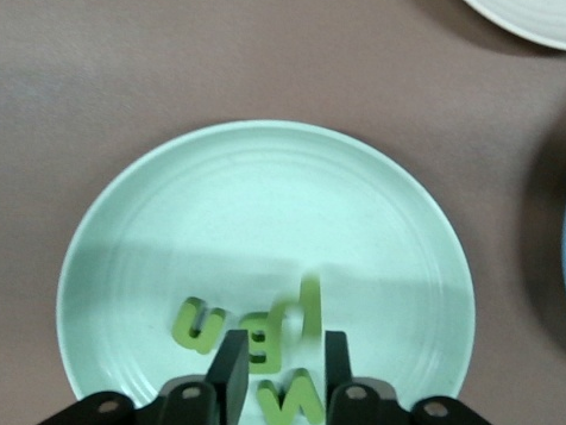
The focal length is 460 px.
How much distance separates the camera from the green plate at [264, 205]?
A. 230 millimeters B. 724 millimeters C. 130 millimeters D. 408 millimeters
A
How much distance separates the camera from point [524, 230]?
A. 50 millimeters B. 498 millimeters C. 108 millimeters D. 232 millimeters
D
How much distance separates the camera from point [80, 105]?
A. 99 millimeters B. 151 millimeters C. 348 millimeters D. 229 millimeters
D
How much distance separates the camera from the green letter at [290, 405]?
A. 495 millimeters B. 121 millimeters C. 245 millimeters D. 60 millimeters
C
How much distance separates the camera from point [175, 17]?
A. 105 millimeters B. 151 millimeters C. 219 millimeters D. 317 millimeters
C
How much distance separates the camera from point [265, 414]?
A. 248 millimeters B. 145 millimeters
A
